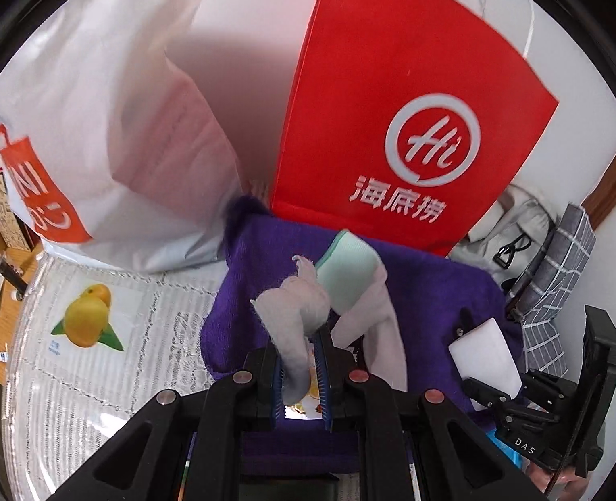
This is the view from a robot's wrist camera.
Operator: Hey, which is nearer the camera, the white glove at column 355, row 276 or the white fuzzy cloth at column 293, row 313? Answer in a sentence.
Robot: Of the white glove at column 355, row 276 and the white fuzzy cloth at column 293, row 313, the camera is closer to the white fuzzy cloth.
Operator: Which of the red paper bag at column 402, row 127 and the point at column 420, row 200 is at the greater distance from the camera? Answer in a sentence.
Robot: Depth comparison of the red paper bag at column 402, row 127 and the point at column 420, row 200: the farther is the point at column 420, row 200.
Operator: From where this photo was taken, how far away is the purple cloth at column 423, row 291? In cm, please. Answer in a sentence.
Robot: From the lens, the purple cloth at column 423, row 291 is about 26.8 cm away.
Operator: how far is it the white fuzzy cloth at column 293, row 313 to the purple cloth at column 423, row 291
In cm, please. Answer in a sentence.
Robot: As the crow flies, the white fuzzy cloth at column 293, row 313 to the purple cloth at column 423, row 291 is 22.5 cm.
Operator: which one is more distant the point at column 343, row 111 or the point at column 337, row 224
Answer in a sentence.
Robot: Ranking the point at column 343, row 111 and the point at column 337, row 224 by depth, the farther comes out as the point at column 337, row 224.
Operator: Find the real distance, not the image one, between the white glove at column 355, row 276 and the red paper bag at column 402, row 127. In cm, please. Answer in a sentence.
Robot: The distance from the white glove at column 355, row 276 to the red paper bag at column 402, row 127 is 12.5 cm.
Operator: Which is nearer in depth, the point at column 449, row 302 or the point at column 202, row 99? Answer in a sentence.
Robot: The nearer to the camera, of the point at column 449, row 302 and the point at column 202, row 99, is the point at column 202, row 99.
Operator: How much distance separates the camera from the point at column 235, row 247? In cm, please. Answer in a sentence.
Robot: Measured from the camera, the point at column 235, row 247 is 20.9 cm away.
